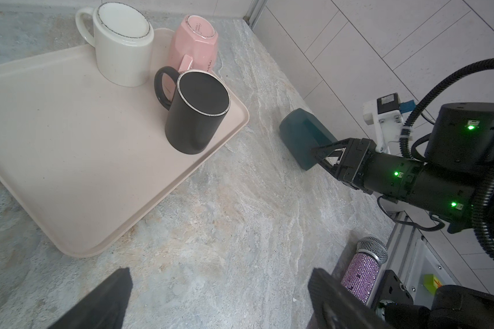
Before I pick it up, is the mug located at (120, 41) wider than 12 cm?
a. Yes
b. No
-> b.
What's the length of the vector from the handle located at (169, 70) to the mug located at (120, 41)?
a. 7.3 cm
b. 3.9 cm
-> a.
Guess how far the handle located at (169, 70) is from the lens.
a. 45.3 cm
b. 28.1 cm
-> b.
